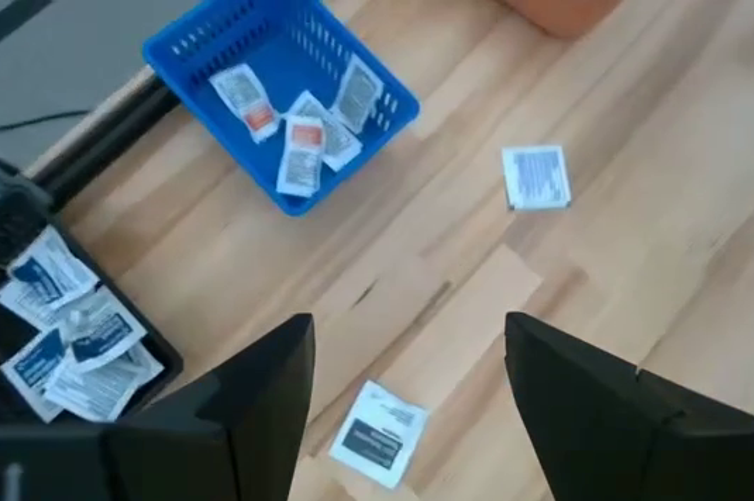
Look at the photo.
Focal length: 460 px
Distance from the fingertips to the black basket seen at (2, 324): 32.4 cm.
